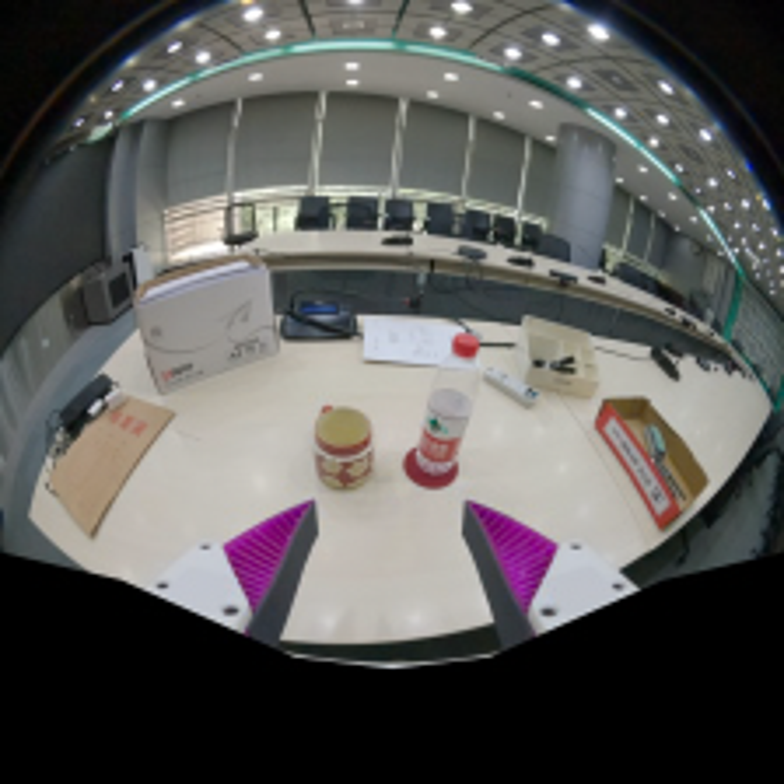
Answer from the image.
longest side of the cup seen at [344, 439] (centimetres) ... 11.6
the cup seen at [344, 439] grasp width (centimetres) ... 7.5
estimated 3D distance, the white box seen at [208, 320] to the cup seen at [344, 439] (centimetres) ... 41.1
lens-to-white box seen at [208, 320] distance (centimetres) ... 54.0
